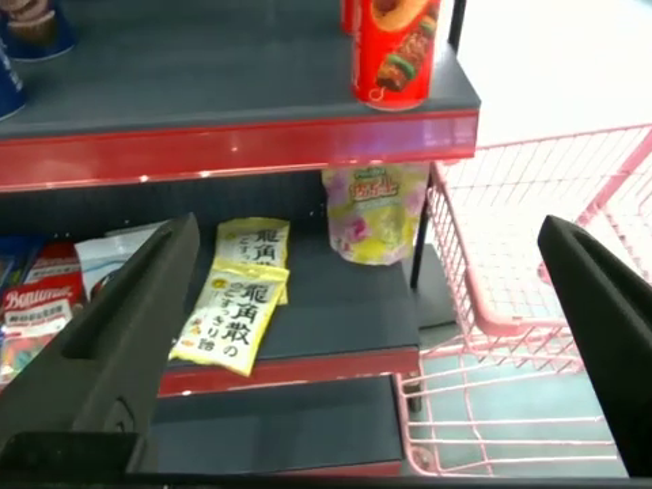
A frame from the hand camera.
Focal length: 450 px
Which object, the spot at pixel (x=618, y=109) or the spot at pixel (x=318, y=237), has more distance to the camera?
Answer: the spot at pixel (x=618, y=109)
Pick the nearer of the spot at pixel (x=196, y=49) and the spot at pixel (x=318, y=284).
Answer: the spot at pixel (x=196, y=49)
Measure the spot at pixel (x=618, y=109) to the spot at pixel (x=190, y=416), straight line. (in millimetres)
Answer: 2036 millimetres
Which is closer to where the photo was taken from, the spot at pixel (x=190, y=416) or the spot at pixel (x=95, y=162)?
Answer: the spot at pixel (x=95, y=162)
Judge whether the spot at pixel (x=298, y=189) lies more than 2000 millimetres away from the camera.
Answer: nope
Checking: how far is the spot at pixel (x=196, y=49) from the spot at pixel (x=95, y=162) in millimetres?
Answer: 165 millimetres
